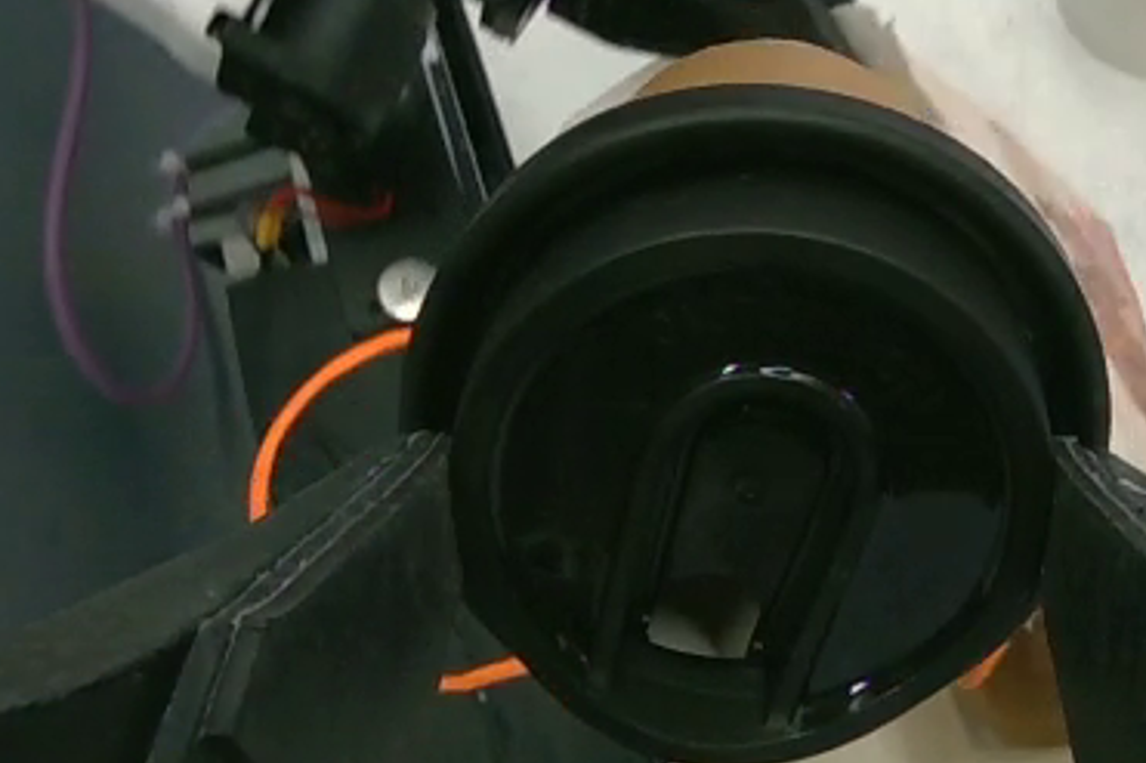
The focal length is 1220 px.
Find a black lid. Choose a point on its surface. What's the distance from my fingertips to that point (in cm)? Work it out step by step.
Where the fingertips would meet: at (729, 405), depth ≈ 14.9 cm
Black lid: at (755, 412), depth ≈ 13.7 cm
Ahead = object depth - fingertip depth = 13.7 - 14.9 = -1.2 cm
Right of the fingertips ≈ 0.3 cm
Down from the fingertips ≈ -0.1 cm
Total distance = √(ahead² + right² + down²) = √((-1.2)² + 0.3² + (-0.1)²) = 1.2 cm
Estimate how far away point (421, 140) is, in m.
0.615
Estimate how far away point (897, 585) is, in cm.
14.5
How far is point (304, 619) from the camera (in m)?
0.088
